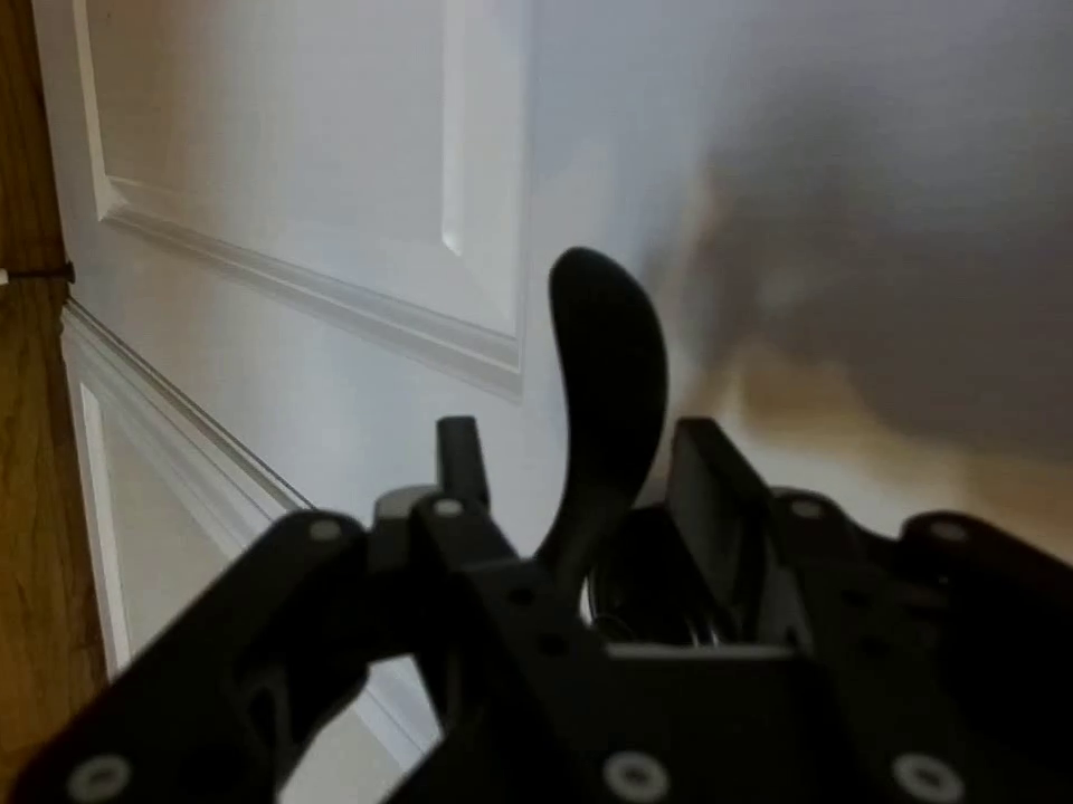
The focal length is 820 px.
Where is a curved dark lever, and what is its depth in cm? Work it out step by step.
Location: (605, 319)
Edges: (597, 545), (612, 261)
Size in the image = sqrt((612 - 597)^2 + (545 - 261)^2) = 284 px
Actual size ≈ 5.7 cm
Depth = focal length * actual size / size in the image = 820 * 5.7 / 284 = 16.5 cm
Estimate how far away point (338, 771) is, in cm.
43.7
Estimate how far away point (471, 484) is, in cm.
13.7
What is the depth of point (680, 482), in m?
0.166
